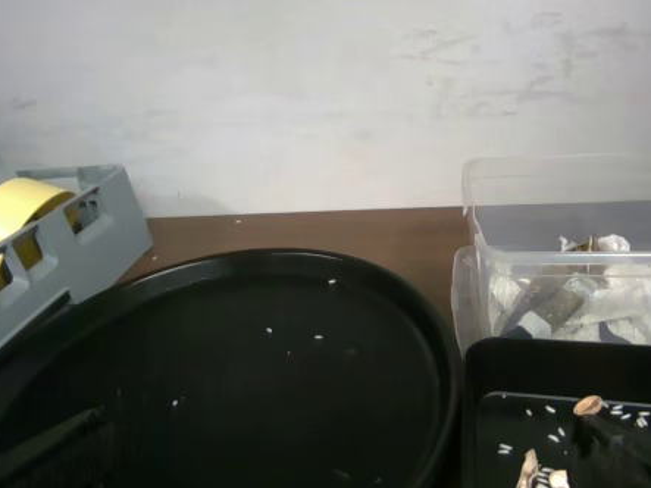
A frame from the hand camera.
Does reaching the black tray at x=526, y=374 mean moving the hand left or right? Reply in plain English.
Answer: Relative to the gripper, the black tray at x=526, y=374 is on the right.
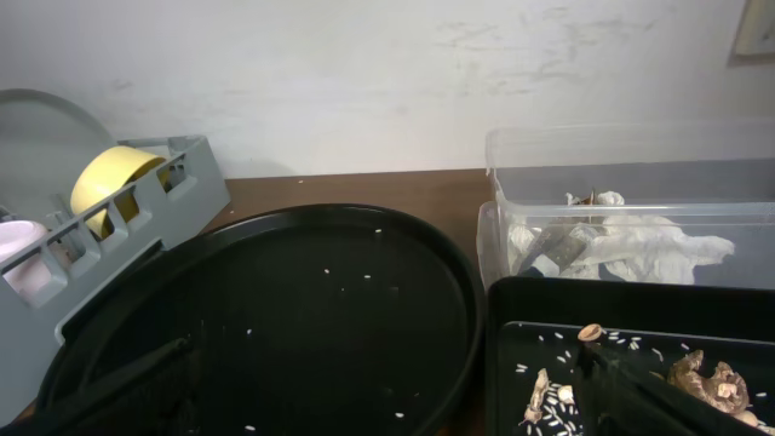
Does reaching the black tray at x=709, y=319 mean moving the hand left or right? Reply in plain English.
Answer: Relative to the gripper, the black tray at x=709, y=319 is on the right.
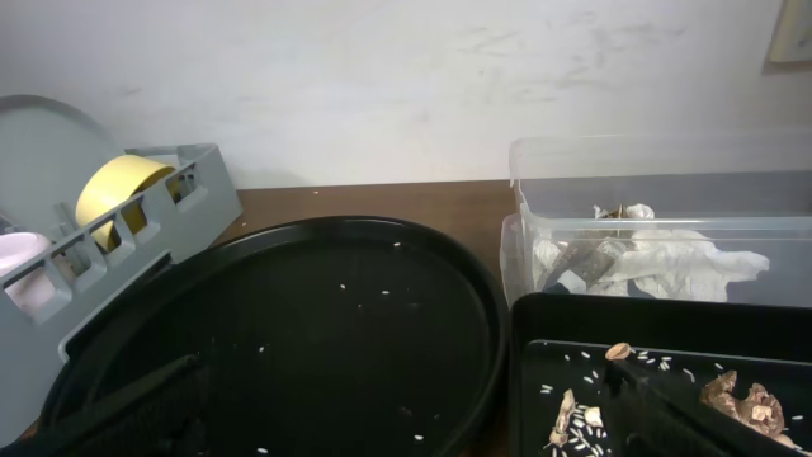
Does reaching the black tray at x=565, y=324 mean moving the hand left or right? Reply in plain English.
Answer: Relative to the gripper, the black tray at x=565, y=324 is on the right.
